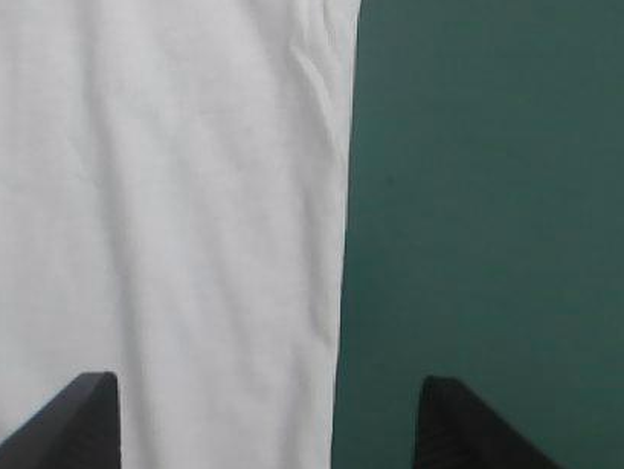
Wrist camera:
Query: What's the range from the camera to pixel (90, 428)?
(A) 7 cm
(B) 14 cm
(C) 10 cm
Result: C
Query: Pixel (150, 271) is how far from the camera?
(A) 165 cm
(B) 91 cm
(C) 50 cm
(D) 27 cm
Result: D
Query: Estimate how far from the lens pixel (553, 291) is.
(A) 14 cm
(B) 29 cm
Result: B
Query: What's the distance from my viewpoint to pixel (517, 341)?
(A) 29 cm
(B) 62 cm
Result: A
Query: Along the viewing direction, how far away is pixel (594, 448)?
(A) 42 cm
(B) 29 cm
Result: B
Query: What's the distance between pixel (345, 184) and pixel (553, 291)?
(A) 9 cm
(B) 17 cm
Result: A
Query: camera to pixel (525, 194) distance pls
(A) 285 cm
(B) 133 cm
(C) 62 cm
(D) 29 cm
Result: D
Query: Quick one: depth of pixel (345, 184)?
(A) 28 cm
(B) 50 cm
(C) 16 cm
(D) 88 cm
Result: A
